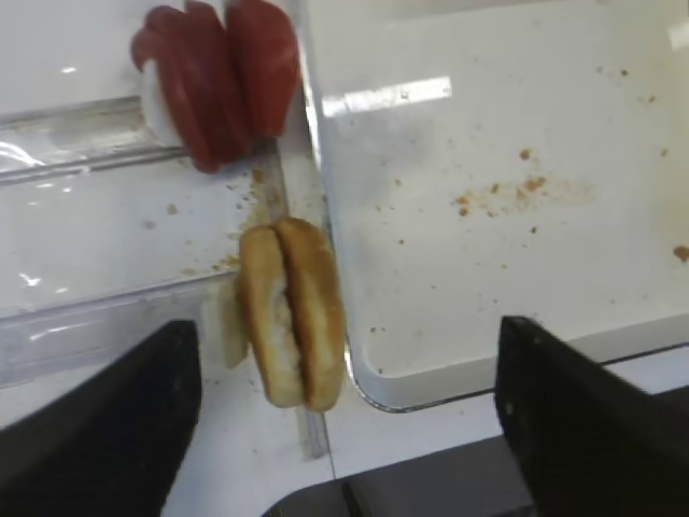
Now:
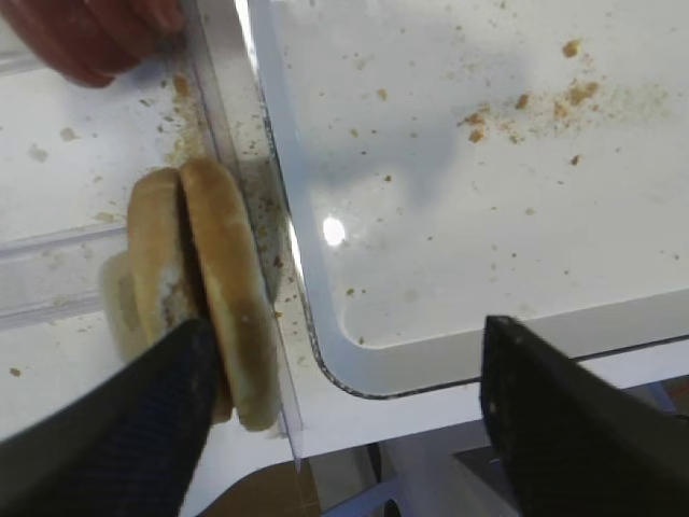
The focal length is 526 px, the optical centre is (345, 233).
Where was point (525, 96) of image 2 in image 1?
[497, 185]
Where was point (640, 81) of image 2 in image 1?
[573, 176]
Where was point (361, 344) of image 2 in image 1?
[380, 373]
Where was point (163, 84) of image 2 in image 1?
[244, 175]
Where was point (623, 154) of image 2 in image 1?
[567, 226]
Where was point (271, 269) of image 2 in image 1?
hidden
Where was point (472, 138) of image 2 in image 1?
[461, 213]
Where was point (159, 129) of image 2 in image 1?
[238, 206]
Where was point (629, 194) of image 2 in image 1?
[575, 255]
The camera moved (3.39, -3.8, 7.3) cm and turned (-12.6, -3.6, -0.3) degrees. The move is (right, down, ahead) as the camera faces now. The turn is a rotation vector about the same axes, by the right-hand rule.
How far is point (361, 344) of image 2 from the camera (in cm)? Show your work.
In image 1: (380, 373)
Lens distortion: small
Corrected for the turn = (380, 373) rotated by (12.6, 3.6, 0.3) degrees = (411, 255)
Shift in y = 255 - 344 = -89 px
Pixels from centre = 255 - 233 = 22 px
Depth = (focal length × move down - pixels from centre × move ahead) / shift = (526 × (-3.8) - 22 × 7.3) / (-89) = (-1998.8 - 160.6) / (-89) = -2159.4 / (-89) = 24.3 cm
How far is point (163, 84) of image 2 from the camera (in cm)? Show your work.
In image 1: (244, 175)
Lens distortion: small
Corrected for the turn = (244, 175) rotated by (12.6, 3.6, 0.3) degrees = (274, 54)
Shift in x = 274 - 163 = 111 px
Pixels from centre = 274 - 345 = -71 px
Depth = (focal length × move right - pixels from centre × move ahead) / shift = (526 × 3.39 - (-71) × 7.3) / 111 = (1783.14 - (-518.3)) / 111 = 2301.44 / 111 = 20.7 cm
